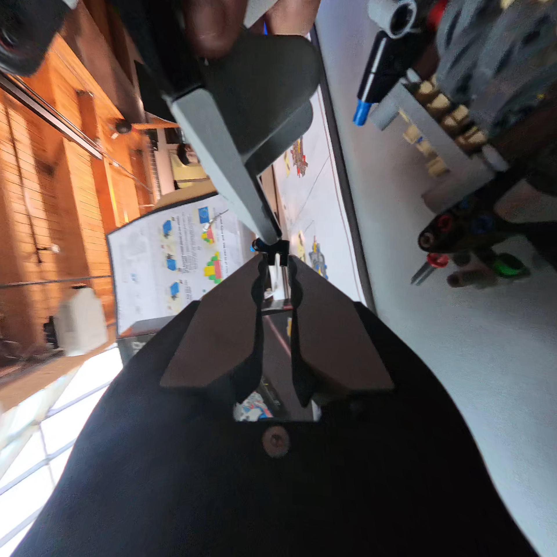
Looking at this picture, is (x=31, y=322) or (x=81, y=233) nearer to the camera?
(x=31, y=322)

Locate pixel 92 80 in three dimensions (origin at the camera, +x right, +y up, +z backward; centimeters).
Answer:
(-342.7, 364.5, -429.6)

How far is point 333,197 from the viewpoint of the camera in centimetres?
18.5

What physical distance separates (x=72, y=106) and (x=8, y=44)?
6466 millimetres

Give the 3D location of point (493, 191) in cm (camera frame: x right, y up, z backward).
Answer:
(5.3, 2.1, -5.8)

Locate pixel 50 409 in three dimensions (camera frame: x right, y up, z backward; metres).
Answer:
(-3.605, -2.077, -3.697)

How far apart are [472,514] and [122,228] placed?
70.4 centimetres

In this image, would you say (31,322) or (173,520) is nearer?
(173,520)

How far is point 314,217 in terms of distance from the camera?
0.235 m

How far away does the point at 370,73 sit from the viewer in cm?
7.4

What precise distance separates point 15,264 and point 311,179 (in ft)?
13.363

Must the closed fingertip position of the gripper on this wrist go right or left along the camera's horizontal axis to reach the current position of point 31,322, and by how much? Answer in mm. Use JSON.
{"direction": "left", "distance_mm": 2930}

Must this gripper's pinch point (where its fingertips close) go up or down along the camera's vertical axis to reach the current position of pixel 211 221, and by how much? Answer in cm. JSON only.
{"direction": "up", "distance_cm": 9.5}

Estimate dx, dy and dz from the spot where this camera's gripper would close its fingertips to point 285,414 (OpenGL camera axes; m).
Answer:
(0.012, -0.235, -0.226)

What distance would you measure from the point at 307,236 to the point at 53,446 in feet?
18.698

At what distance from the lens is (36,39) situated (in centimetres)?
11.7

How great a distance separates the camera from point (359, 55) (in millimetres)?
139

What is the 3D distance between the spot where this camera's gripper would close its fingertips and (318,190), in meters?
0.099

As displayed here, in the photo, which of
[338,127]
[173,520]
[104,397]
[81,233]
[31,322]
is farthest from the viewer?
[81,233]

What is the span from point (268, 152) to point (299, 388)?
0.123 metres

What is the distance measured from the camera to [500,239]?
2.46 inches

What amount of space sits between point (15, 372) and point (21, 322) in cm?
65.7

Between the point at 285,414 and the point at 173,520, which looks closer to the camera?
the point at 173,520

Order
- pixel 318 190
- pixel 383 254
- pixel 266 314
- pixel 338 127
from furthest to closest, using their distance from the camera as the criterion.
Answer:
pixel 266 314 → pixel 318 190 → pixel 338 127 → pixel 383 254

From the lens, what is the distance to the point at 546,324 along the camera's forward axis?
6.9cm

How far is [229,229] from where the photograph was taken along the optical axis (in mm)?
439

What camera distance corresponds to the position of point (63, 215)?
3820 mm
